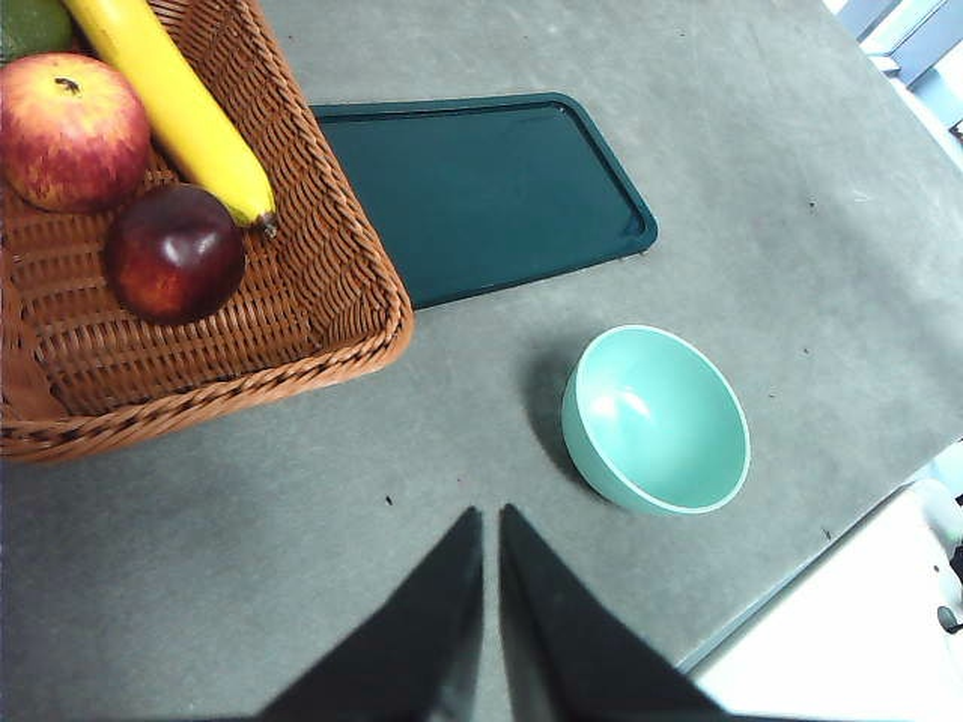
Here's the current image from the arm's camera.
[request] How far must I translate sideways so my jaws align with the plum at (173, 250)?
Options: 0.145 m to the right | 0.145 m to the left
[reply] 0.145 m to the left
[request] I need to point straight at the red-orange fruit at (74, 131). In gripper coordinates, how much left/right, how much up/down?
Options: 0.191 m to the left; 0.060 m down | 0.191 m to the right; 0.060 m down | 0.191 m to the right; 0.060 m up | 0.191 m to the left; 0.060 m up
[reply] 0.191 m to the left; 0.060 m up
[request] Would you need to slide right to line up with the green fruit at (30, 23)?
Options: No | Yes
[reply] No
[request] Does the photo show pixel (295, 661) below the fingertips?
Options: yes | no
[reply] yes
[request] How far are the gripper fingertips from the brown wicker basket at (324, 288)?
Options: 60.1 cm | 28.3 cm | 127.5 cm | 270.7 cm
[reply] 28.3 cm
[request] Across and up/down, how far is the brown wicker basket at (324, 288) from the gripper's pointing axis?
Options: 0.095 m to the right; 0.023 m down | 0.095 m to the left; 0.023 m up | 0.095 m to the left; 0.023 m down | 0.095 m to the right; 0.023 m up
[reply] 0.095 m to the left; 0.023 m down
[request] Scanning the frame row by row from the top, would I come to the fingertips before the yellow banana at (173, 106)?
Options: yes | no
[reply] no
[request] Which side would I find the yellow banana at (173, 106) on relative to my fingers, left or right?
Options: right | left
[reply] left
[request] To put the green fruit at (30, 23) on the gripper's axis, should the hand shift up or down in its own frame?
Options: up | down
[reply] up
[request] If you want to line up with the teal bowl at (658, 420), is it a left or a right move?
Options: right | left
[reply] right
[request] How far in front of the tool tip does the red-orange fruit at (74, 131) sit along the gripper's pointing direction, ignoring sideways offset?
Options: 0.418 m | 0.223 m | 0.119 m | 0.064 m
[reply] 0.223 m
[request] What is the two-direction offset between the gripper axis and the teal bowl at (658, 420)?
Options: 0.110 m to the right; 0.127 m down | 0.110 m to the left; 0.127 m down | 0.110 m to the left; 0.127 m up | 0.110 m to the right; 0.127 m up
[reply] 0.110 m to the right; 0.127 m down
